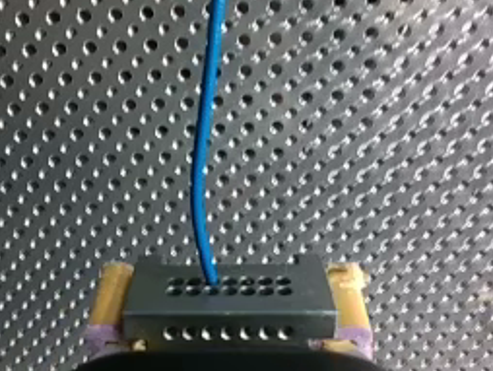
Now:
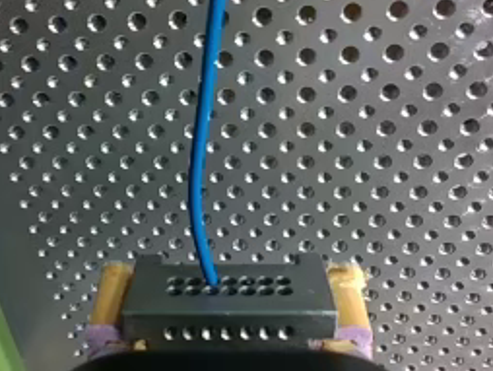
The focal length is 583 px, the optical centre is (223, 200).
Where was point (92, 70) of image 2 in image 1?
out of view
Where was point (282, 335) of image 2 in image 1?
moved
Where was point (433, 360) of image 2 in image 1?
out of view
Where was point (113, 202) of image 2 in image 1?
[14, 359]
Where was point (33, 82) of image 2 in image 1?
out of view
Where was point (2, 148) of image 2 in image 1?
out of view
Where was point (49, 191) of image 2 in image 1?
out of view
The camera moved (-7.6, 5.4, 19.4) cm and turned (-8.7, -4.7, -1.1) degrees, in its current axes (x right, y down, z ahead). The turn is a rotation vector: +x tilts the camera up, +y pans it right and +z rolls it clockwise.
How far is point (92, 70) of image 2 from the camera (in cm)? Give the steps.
Match in image 1: out of view, so can't triangulate
Estimated depth ≈ 29.8 cm
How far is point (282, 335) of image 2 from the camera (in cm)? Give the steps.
Match in image 1: it moved, so can't triangulate
Estimated depth ≈ 11.4 cm
